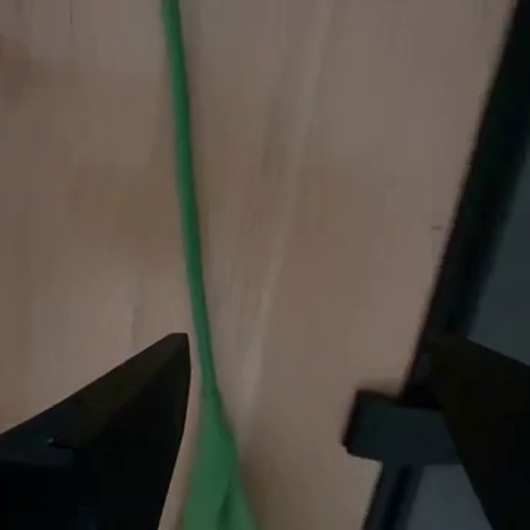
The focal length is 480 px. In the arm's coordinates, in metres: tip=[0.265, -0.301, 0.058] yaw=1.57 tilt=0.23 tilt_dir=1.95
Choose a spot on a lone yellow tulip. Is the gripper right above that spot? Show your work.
Lone yellow tulip: at (195, 277)
Spot straight below the gripper: (266, 284)
Error right in the image: about -0.023 m
Error up in the image: about 0.004 m
Image right, in the arm's axes = (cos(yaw), sin(yaw)) = (cos(1.57), sin(1.57)) = (0.001, 1.000)
Image up, in the arm's axes = (-sin(yaw), cos(yaw)) = (-1.000, 0.001)
Move = error right * image right + error up * image up = -0.023 * (0.001, 1.000) + 0.004 * (-1.000, 0.001) = (-0.004, -0.023) m
Goal = tip + move = (0.265, -0.301) + (-0.004, -0.023) = (0.261, -0.324) m
Distance to move = sqrt((-0.004)^2 + (-0.023)^2) = 0.023 m
Lined up (within 0.02 m)? 0.023 >= 0.02, so no
